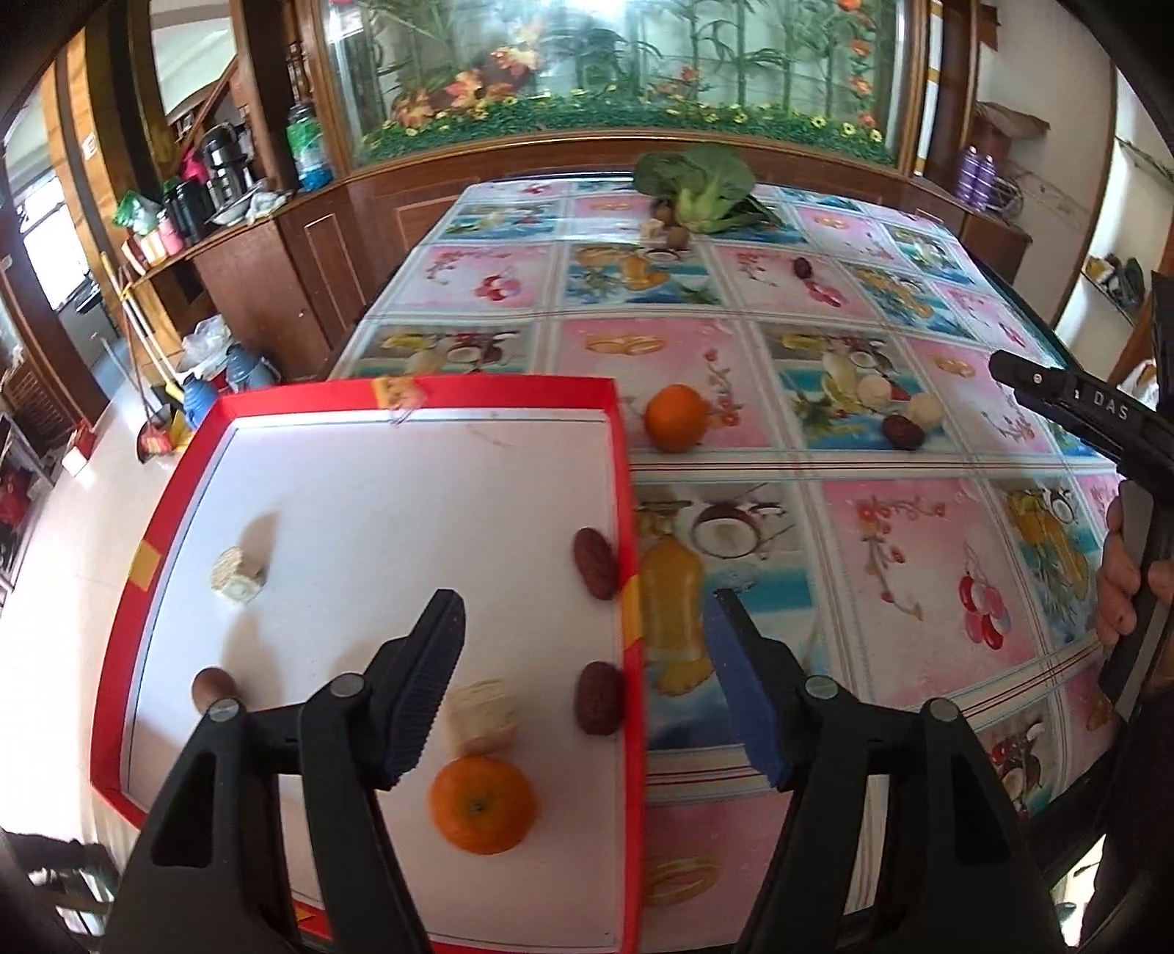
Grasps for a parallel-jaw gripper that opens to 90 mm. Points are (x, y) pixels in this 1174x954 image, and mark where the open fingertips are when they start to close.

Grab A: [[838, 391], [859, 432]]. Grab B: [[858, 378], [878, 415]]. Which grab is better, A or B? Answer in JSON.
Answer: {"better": "B", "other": "misses"}

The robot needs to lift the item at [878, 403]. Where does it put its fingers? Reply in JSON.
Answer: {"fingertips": [[842, 396], [897, 393]]}

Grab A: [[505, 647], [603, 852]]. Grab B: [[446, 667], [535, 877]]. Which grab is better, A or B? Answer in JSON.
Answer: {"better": "B", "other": "blocked"}

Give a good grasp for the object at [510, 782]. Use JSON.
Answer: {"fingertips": [[407, 777], [561, 757]]}

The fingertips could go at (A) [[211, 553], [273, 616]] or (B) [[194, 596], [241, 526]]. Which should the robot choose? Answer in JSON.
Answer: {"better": "A", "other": "misses"}

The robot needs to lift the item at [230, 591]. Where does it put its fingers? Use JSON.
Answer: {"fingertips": [[215, 619], [264, 544]]}

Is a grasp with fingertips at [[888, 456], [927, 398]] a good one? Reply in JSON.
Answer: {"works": true}

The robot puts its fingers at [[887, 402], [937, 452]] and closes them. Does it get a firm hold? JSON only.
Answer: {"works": false, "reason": "blocked"}

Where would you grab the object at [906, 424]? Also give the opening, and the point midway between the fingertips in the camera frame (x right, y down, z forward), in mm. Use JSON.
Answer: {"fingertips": [[899, 398], [936, 445]], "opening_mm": 44, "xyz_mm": [220, -41, 234]}

